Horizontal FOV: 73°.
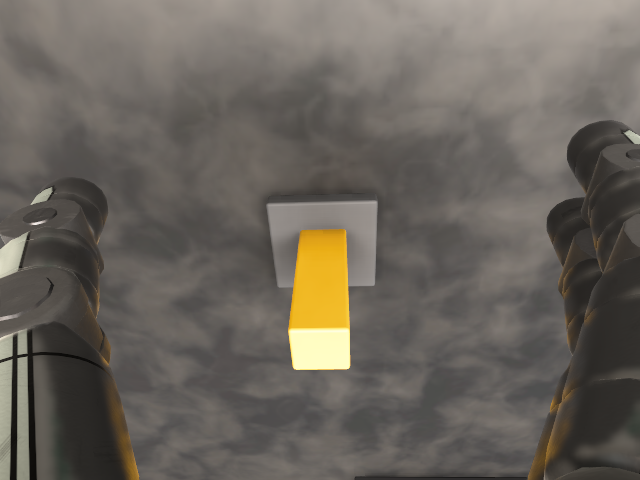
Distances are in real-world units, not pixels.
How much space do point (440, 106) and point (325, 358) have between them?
0.500 feet

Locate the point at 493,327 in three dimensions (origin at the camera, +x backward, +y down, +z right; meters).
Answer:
(-0.343, 0.069, 0.137)

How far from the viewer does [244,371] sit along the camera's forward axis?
383mm

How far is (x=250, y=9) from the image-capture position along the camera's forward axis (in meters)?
0.220

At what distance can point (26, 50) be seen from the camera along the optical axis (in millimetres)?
234

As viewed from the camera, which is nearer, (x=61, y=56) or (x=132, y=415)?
(x=61, y=56)

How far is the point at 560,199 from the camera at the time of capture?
27.7 centimetres

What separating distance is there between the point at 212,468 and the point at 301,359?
0.341 meters

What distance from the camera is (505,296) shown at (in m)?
0.324

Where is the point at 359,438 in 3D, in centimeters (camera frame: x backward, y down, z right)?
(-43.8, 20.0, 4.0)

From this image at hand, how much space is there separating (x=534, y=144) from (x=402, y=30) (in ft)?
0.341

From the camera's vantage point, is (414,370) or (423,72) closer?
(423,72)

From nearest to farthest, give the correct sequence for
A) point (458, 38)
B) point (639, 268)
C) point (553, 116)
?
1. point (639, 268)
2. point (458, 38)
3. point (553, 116)

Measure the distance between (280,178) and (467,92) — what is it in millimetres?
120

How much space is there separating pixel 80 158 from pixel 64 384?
24.5cm

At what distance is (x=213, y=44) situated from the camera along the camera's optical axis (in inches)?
9.05

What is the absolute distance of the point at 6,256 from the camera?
0.093 m

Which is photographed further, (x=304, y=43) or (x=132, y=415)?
(x=132, y=415)

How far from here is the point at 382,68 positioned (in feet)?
0.769

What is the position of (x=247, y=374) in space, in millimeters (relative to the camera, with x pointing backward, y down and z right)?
(-385, 119, -64)

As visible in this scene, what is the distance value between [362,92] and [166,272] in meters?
0.190

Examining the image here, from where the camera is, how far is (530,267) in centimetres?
30.8

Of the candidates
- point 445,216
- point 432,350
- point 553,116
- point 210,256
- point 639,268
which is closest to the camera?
point 639,268
